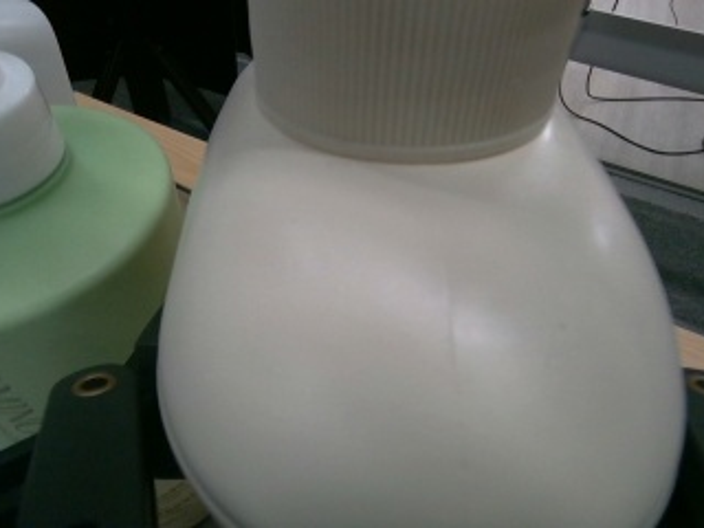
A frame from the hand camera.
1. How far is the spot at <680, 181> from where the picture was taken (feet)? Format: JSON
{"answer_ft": 4.8}
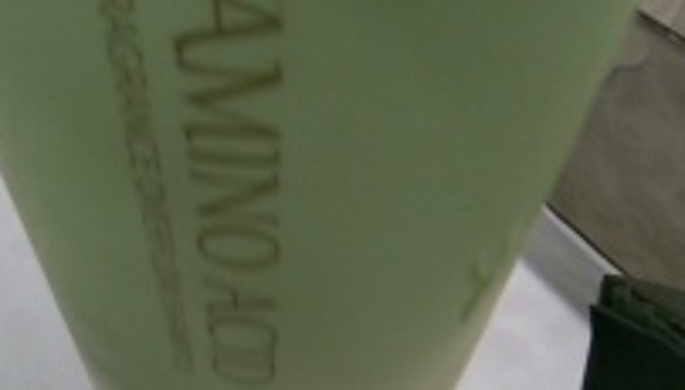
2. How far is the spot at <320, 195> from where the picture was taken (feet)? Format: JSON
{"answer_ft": 0.2}
